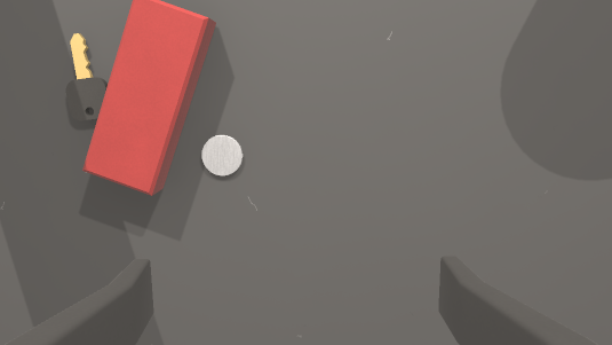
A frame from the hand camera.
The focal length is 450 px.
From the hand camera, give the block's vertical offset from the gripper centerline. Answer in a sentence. To line the gripper up with the block in its own frame, it must move 5.6 cm up.
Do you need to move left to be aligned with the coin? yes
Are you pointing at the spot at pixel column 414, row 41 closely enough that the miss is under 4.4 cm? no
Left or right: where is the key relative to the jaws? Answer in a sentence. For alignment with the key, the direction of travel is left.
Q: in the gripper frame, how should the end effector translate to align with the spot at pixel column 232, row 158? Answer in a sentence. In its own frame, the gripper should go toward the spot at pixel column 232, row 158 by 2.8 cm left and 2.7 cm up.
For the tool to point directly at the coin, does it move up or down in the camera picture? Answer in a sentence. In the camera picture, the vertical way to aim at the coin is up.
